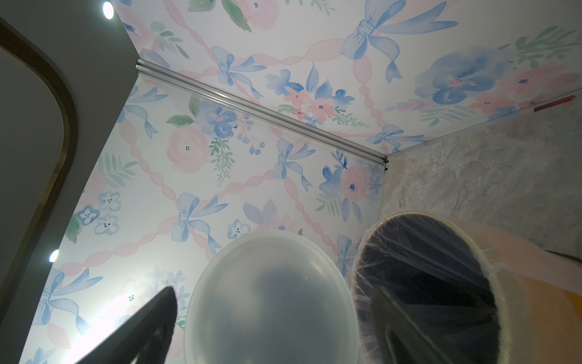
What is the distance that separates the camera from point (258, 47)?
0.501 metres

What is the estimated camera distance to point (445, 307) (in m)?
0.340

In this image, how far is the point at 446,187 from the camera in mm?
531

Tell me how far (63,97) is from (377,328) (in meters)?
2.345

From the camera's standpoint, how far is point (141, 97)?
0.666 m

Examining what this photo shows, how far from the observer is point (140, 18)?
1.707 ft

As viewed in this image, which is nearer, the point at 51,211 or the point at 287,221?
the point at 287,221

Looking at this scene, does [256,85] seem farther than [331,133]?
No

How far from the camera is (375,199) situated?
826 mm

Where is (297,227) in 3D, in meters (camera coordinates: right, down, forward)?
(0.068, 0.153, 0.734)

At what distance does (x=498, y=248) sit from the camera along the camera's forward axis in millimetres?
204

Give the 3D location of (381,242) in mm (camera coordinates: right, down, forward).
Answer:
(182, 99, 361)

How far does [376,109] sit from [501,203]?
337 millimetres

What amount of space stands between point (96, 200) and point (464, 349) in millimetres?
857

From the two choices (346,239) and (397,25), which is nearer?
(397,25)

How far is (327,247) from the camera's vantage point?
2.471 feet

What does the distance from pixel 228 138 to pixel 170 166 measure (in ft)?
0.675

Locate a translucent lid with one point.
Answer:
(270, 299)
